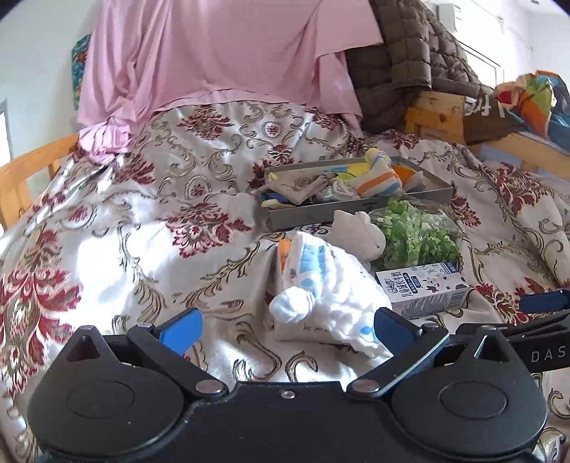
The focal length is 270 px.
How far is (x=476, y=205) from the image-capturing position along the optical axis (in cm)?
44.1

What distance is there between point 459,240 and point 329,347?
25.9 cm

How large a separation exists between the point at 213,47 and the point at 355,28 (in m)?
0.57

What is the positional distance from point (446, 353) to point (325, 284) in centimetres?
13.7

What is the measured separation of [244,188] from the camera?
2.021ft

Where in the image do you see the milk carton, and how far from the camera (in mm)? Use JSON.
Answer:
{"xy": [423, 288], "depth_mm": 275}

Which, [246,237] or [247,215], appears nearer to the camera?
[246,237]

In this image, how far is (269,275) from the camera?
0.31 metres

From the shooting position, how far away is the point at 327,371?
202 millimetres

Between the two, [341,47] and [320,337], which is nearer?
[320,337]

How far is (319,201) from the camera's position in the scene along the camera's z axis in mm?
442

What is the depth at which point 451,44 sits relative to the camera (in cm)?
68.5

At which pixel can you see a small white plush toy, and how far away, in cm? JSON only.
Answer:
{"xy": [360, 232], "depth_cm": 34.1}

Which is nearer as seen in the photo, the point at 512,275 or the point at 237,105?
the point at 512,275

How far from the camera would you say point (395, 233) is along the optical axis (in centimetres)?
33.5

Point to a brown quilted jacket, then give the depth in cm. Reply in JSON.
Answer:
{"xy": [409, 53], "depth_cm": 62.8}

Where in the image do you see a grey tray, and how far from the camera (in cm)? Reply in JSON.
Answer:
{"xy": [320, 213], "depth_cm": 44.0}

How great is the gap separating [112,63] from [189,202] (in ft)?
2.99

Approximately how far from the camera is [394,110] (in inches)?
31.11

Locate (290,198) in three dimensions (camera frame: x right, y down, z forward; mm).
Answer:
(3, -76, 420)

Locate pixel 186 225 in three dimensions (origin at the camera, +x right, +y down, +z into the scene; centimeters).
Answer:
(-15.0, -3.0, 37.3)
